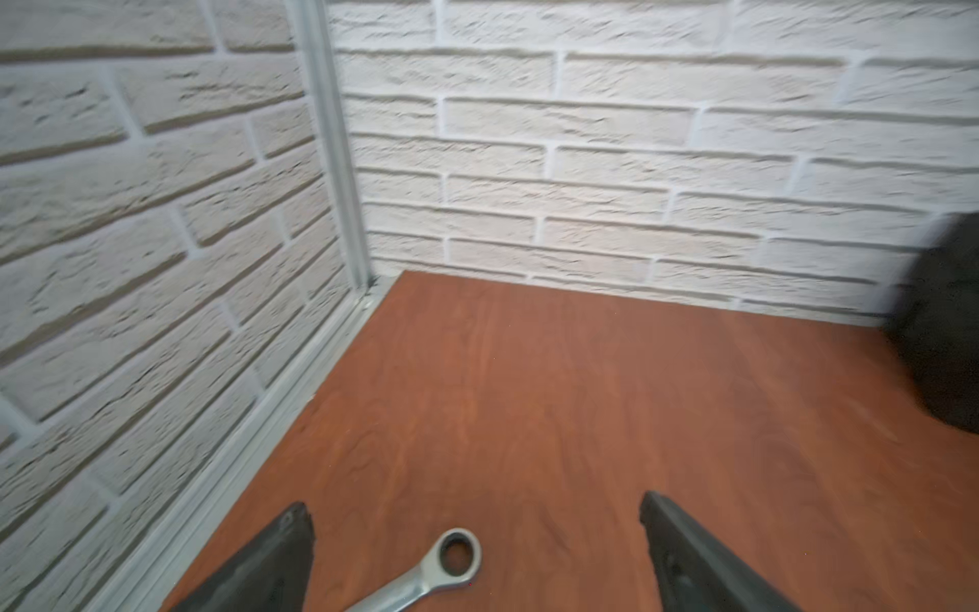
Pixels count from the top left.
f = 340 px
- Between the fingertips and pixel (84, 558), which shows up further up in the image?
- The fingertips.
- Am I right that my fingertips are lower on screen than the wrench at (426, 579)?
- No.
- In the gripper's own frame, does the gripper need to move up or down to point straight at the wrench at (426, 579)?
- Down.
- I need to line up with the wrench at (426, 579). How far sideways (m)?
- 0.041 metres left.
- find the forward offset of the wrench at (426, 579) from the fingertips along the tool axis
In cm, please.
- 8.4 centimetres.
